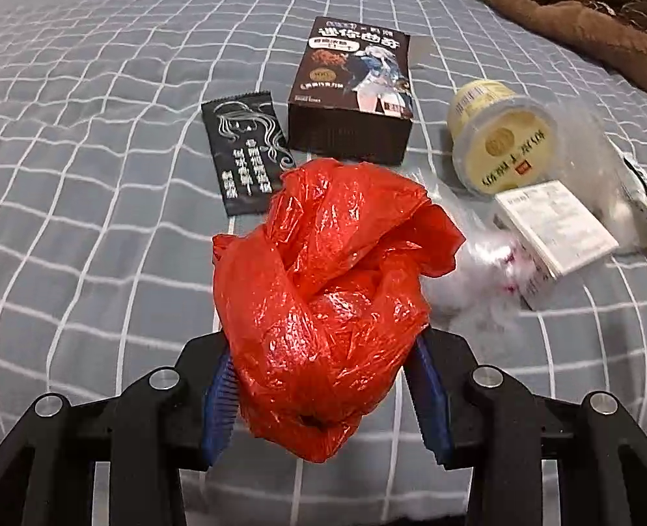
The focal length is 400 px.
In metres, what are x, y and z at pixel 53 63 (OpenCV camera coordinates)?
(-0.314, -0.217, 0.341)

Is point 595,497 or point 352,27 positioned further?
point 352,27

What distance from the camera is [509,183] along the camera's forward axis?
27.9 cm

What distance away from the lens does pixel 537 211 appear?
231mm

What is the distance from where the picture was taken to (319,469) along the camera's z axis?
18.7 centimetres

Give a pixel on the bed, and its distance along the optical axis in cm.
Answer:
(35, 147), 26.5 cm

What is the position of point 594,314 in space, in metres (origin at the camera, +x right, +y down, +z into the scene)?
(0.186, 0.042, 0.230)

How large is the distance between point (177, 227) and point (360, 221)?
171 millimetres

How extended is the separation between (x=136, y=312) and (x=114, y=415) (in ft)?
0.501

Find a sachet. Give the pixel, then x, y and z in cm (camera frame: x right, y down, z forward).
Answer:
[247, 153], at (-5.7, -8.0, 28.4)

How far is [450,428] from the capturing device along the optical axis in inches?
2.73

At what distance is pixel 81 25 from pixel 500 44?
607 mm

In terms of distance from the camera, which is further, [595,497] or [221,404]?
[221,404]

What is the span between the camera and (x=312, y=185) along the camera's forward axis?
0.339ft

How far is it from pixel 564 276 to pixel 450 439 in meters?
0.179

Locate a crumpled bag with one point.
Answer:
(321,316)

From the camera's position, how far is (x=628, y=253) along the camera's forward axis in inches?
10.58

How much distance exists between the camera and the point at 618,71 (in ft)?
1.656

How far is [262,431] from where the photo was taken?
0.094 meters

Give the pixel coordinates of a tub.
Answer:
(504, 147)

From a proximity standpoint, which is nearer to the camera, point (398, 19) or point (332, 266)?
point (332, 266)
